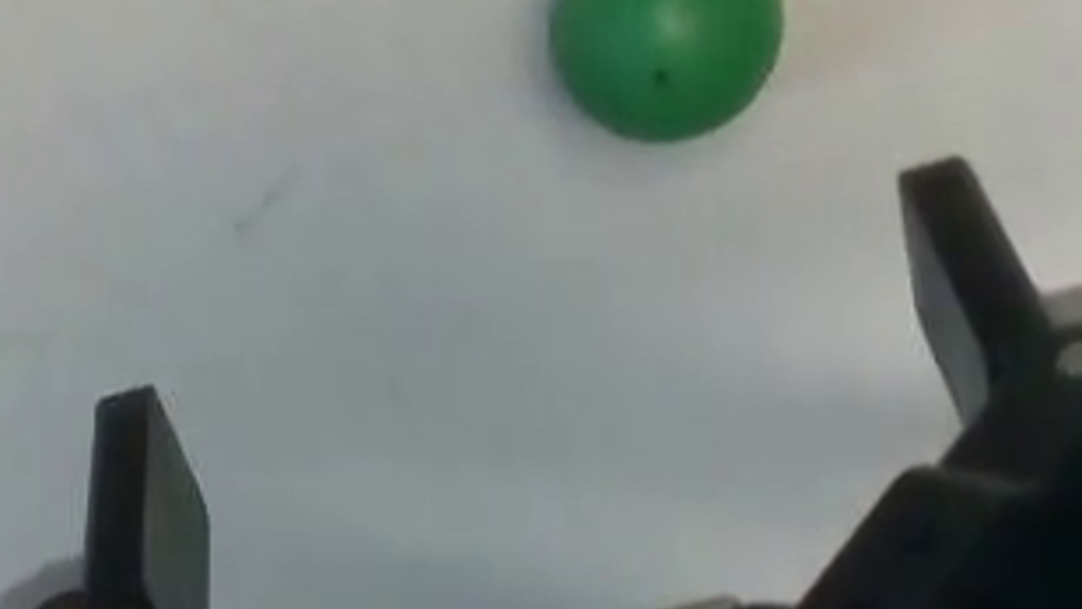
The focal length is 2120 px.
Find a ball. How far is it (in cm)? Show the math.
Location: (667, 19)
Edges: (548, 24), (782, 24)
Size in pixels = 782 - 548 = 234 px
Physical size ≈ 4.4 cm
Distance = focal length * physical size / size in pixels = 2120 * 4.4 / 234 = 39.9 cm
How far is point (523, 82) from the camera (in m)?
0.445
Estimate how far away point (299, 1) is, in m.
0.436
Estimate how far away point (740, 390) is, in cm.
48.9
